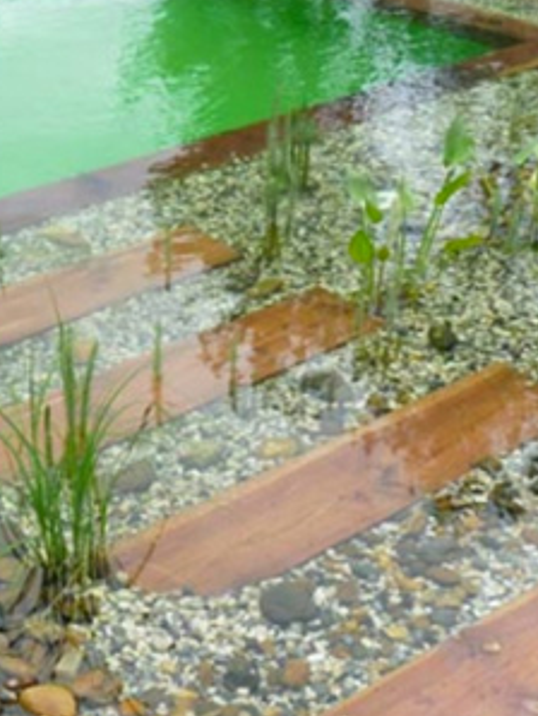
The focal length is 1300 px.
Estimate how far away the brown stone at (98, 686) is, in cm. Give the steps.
Endpoints: (69, 686), (121, 686)
Physical size ≈ 8.5 cm
Apparent size = 121 − 69 = 52 px
Distance from the camera = focal length × physical size / apparent size = 1300 × 8.5 / 52 = 212.5 cm
